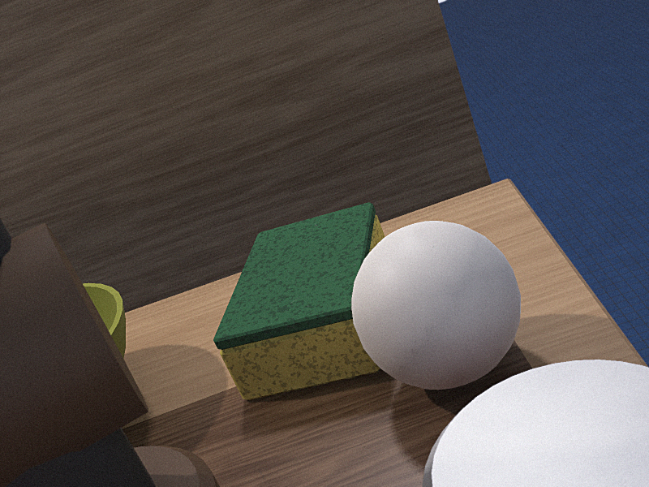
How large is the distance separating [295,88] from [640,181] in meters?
1.530

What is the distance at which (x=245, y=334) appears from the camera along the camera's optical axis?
33.7cm

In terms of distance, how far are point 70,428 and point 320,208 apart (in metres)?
0.445

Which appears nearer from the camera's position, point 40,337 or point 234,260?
point 40,337

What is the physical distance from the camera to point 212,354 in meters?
0.405

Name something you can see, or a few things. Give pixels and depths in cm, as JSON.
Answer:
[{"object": "ball", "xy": [436, 305], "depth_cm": 27.7}]

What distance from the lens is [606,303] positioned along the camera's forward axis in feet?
5.092

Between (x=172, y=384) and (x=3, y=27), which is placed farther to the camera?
(x=3, y=27)

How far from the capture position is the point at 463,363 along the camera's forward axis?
0.284 metres

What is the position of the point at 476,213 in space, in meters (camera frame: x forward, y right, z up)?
(0.437, 0.083, 0.017)

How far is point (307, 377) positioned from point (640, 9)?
3.156m

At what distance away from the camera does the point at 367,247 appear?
1.220ft

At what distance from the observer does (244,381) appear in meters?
0.349

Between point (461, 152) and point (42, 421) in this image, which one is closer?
point (42, 421)

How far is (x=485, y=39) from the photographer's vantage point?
3492 millimetres

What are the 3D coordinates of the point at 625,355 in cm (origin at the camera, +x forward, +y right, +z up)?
(29.5, 11.1, -4.1)

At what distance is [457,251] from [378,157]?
0.355m

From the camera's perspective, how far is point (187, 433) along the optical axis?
350 mm
